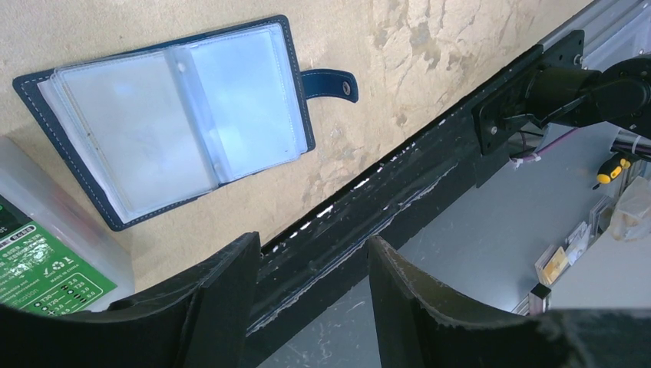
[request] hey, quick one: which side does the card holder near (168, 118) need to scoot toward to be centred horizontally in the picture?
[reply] right
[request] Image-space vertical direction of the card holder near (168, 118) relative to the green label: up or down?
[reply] up
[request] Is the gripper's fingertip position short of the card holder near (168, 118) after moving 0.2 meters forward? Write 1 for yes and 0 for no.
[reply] 0
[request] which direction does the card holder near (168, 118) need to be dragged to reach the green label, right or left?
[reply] left
